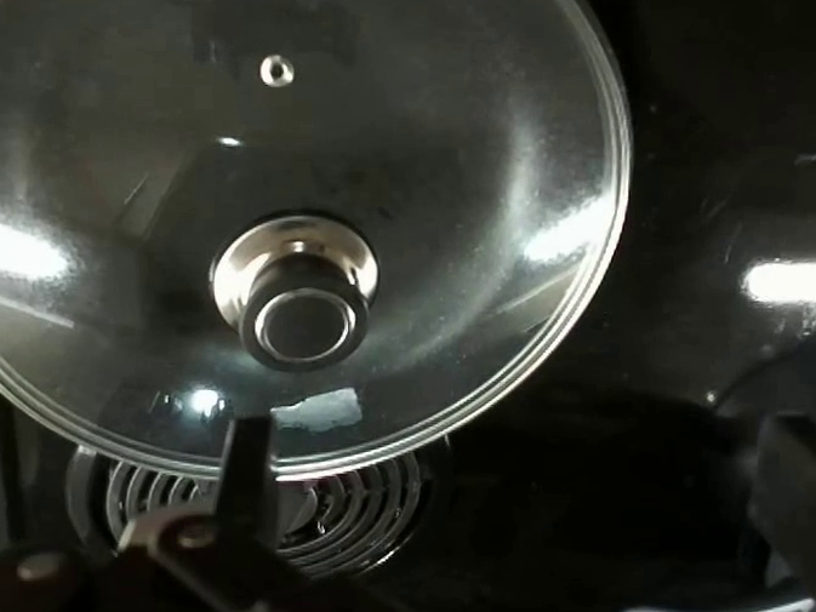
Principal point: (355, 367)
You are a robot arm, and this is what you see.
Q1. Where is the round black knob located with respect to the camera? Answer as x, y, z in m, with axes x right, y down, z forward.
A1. (-0.018, -0.017, 0.304)

